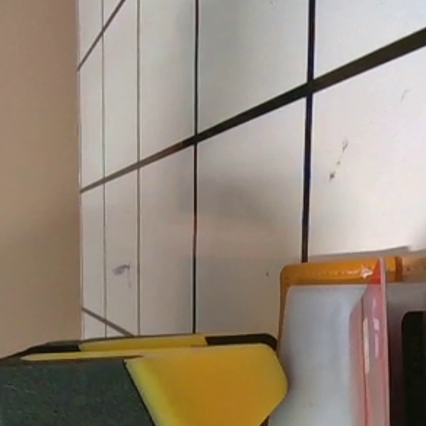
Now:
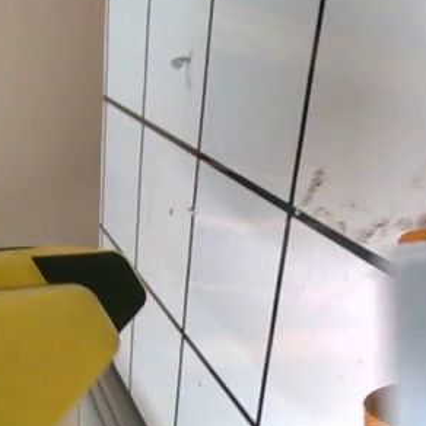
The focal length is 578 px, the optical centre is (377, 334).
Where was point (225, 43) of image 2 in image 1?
[147, 249]
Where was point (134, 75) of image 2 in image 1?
[99, 286]
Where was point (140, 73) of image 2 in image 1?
[102, 284]
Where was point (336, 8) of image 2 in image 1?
[202, 211]
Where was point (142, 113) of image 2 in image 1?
[104, 315]
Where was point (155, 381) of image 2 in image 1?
out of view
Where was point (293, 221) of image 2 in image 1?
hidden
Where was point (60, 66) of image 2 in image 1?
[48, 289]
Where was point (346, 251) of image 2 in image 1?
hidden
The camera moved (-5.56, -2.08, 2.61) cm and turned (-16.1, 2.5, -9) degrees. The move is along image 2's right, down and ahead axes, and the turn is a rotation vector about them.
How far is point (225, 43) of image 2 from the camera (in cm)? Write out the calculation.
Same point in image 1: (147, 249)
Lens distortion: small
Without the rotation = (147, 249) rotated by (16.1, -2.5, 9) degrees = (125, 25)
Disparity in x = 125 - 225 = -100 px
Pixels from centre = 125 - 377 = -252 px
Depth = (focal length * move right - pixels from centre * move ahead) / disparity = (578 * (-5.56) - (-252) * 2.61) / (-100) = (-3213.68 - (-657.72)) / (-100) = -2555.96 / (-100) = 25.6 cm
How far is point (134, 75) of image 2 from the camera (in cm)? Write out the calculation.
Same point in image 1: (99, 286)
Lens distortion: small
Without the rotation = (99, 286) rotated by (16.1, -2.5, 9) degrees = (69, 60)
Disparity in x = 69 - 134 = -65 px
Pixels from centre = 69 - 377 = -308 px
Depth = (focal length * move right - pixels from centre * move ahead) / disparity = (578 * (-5.56) - (-308) * 2.61) / (-65) = (-3213.68 - (-803.88)) / (-65) = -2409.8 / (-65) = 37.1 cm
